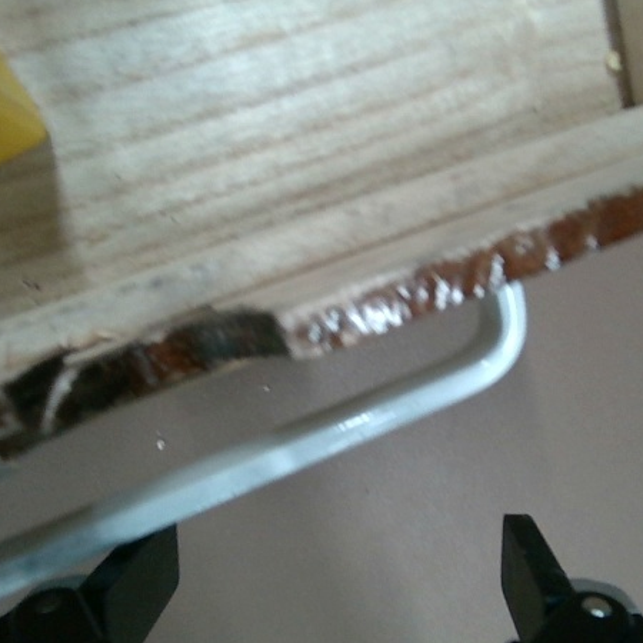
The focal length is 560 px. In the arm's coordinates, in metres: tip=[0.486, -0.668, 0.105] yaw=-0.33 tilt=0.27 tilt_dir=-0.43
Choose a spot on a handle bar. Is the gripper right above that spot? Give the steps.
Handle bar: at (337, 423)
Spot straight below the gripper: (287, 444)
Gap right in the picture ~ -0.002 m
Gap up in the picture ~ 0.045 m
Picture right, in the arm's axes = (cos(yaw), sin(yaw)) = (cos(-0.33), sin(-0.33)) = (0.946, -0.324)
Picture up, in the arm's axes = (-sin(yaw), cos(yaw)) = (0.324, 0.946)
Move = gap right * picture right + gap up * picture up = -0.002 * (0.946, -0.324) + 0.045 * (0.324, 0.946) = (0.013, 0.043) m
New position = tip + move = (0.486, -0.668) + (0.013, 0.043) = (0.499, -0.625) m
Length of the move = sqrt(0.013**2 + 0.043**2) = 0.045 m
Lined up (within 0.02 m)? 0.045 >= 0.02, so no
